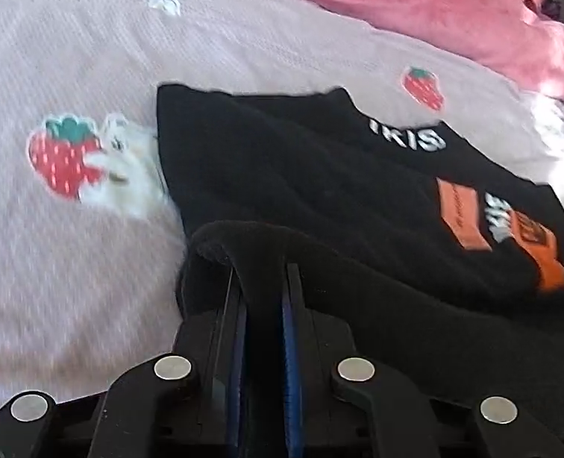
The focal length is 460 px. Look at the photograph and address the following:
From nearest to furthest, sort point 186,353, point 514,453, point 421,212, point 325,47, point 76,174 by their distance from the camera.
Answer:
point 514,453, point 186,353, point 76,174, point 421,212, point 325,47

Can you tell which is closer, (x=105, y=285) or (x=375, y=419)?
(x=375, y=419)

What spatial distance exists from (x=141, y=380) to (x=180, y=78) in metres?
0.310

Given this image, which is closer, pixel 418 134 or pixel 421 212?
pixel 421 212

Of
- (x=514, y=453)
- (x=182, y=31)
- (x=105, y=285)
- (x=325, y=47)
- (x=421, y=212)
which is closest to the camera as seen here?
(x=514, y=453)

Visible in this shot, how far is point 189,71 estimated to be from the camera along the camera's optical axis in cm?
35.2

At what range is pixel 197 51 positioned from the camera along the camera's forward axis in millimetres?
371

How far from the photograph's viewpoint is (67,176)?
0.780 feet

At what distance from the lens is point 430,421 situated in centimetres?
6.8

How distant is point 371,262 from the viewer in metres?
0.263

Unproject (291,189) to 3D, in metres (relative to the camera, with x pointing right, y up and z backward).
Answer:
(0.006, 0.024, -0.280)

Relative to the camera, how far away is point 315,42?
1.552 feet

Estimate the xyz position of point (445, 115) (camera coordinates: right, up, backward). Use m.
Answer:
(0.190, 0.126, -0.497)

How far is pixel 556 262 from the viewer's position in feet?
1.148

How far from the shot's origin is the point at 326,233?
0.264 m

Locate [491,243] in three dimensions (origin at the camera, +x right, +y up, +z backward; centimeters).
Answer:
(17.0, -1.5, -34.7)

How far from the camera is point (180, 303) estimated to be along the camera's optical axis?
215 mm

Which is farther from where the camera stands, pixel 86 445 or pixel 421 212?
pixel 421 212

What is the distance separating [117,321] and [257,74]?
0.864ft

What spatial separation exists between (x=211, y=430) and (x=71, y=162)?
218 mm

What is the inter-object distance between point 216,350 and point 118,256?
0.492ft

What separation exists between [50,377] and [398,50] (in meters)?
0.536

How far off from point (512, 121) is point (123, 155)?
523mm
